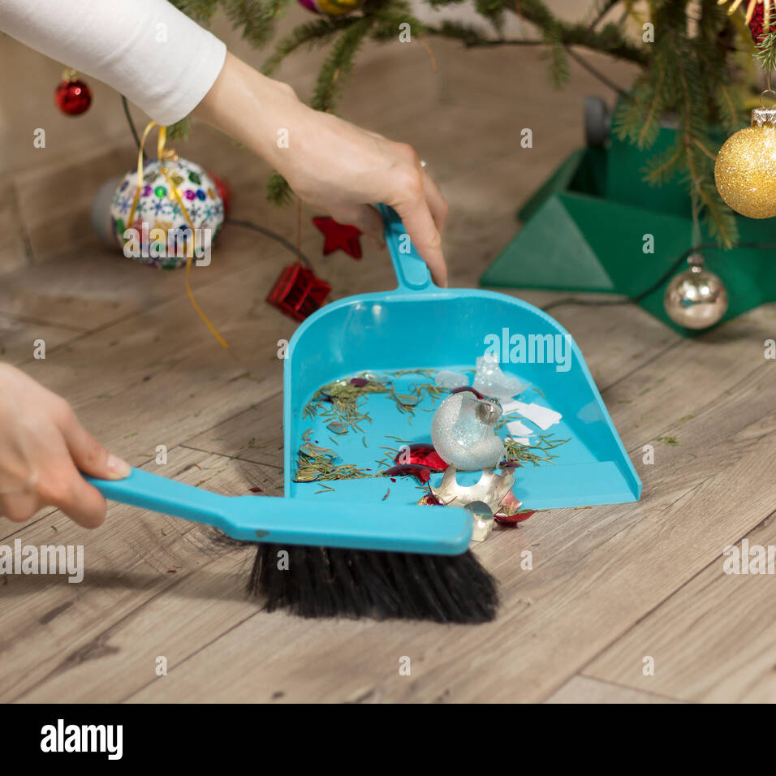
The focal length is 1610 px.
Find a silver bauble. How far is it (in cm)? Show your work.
Position in the image: (696, 297)
Endpoints: (695, 256), (696, 327)
Apparent span = √((696 - 695)² + (327 - 256)²) = 71 px
Real span ≈ 5.4 cm
Distance = focal length · real span / apparent span = 1610 · 5.4 / 71 = 122.5 cm
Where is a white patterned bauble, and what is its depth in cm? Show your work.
Position in the image: (167, 213)
Endpoints: (118, 241), (215, 183)
Apparent span = √((215 - 118)² + (241 - 183)²) = 113 px
Real span ≈ 8.8 cm
Distance = focal length · real span / apparent span = 1610 · 8.8 / 113 = 125.4 cm
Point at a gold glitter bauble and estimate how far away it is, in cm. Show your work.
Position in the image: (760, 167)
Endpoints: (753, 217), (769, 108)
Apparent span = √((769 - 753)² + (217 - 108)²) = 110 px
Real span ≈ 7.0 cm
Distance = focal length · real span / apparent span = 1610 · 7.0 / 110 = 102.5 cm
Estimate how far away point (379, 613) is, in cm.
93.2
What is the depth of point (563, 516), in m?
1.011
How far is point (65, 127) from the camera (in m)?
1.437
